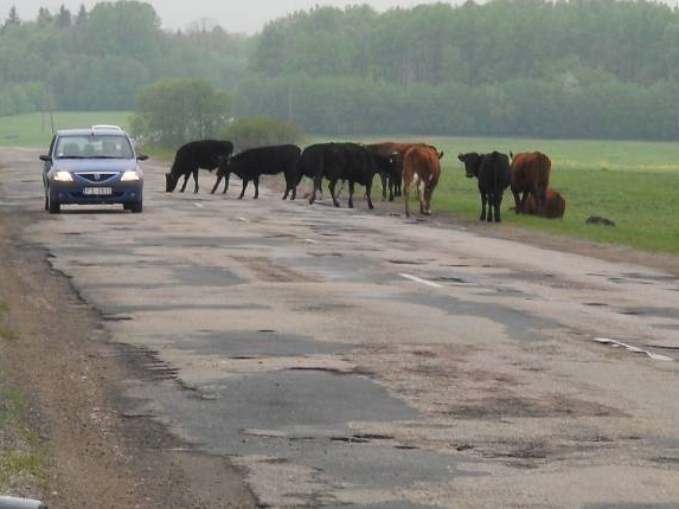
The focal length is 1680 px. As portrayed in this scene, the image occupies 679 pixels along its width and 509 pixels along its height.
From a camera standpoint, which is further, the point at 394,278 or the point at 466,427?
the point at 394,278

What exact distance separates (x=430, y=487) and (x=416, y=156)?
3047 centimetres

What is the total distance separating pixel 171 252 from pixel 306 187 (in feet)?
89.3

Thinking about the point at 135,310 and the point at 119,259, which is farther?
the point at 119,259

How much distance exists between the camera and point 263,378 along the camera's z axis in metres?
13.4

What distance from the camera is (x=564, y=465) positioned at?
33.2 ft

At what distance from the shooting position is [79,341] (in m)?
15.6

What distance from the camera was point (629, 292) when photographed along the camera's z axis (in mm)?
21645

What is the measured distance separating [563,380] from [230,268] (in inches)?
404

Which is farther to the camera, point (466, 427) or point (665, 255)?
point (665, 255)

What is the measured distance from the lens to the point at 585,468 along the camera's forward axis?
1004 cm

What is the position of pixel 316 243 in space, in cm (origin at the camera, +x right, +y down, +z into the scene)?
(-38, -19, 2845)

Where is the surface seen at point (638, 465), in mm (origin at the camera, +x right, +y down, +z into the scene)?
(1792, 1270, 10141)

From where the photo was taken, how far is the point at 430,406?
12180 millimetres

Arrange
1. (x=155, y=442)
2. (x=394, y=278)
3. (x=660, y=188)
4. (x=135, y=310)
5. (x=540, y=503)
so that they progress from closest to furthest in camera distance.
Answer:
1. (x=540, y=503)
2. (x=155, y=442)
3. (x=135, y=310)
4. (x=394, y=278)
5. (x=660, y=188)

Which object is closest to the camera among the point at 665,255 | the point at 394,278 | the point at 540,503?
the point at 540,503

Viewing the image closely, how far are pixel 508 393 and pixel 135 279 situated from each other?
30.8 feet

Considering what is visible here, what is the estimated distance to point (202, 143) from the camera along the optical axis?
154 ft

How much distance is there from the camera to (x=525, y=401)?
40.8 ft

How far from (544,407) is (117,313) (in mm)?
6772

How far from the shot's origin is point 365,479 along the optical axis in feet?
31.5

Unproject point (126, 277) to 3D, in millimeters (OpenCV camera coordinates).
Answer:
(-2759, 299, 21631)

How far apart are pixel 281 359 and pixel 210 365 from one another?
70 cm
